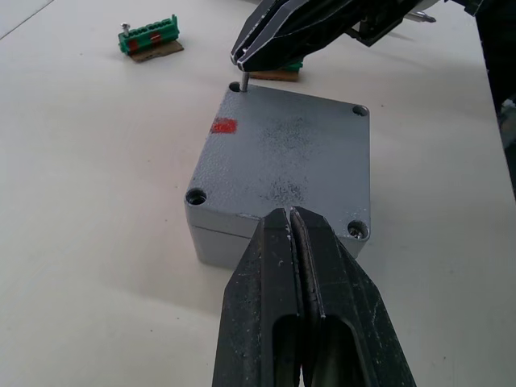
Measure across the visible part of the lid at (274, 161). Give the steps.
Physical span ~ 7.0 cm
Edges: (199, 159), (368, 165)
Span in the image = sqrt((368 - 199)**2 + (165 - 159)**2) = 169 px
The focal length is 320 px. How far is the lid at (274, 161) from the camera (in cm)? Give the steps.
Depth = focal length * physical span / span in the image = 320 * 7.0 / 169 = 13.3 cm
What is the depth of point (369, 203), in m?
0.12
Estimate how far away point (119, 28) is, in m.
0.24
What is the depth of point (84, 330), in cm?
12.4
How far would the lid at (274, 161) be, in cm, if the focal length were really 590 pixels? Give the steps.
Depth = focal length * physical span / span in the image = 590 * 7.0 / 169 = 24.4 cm
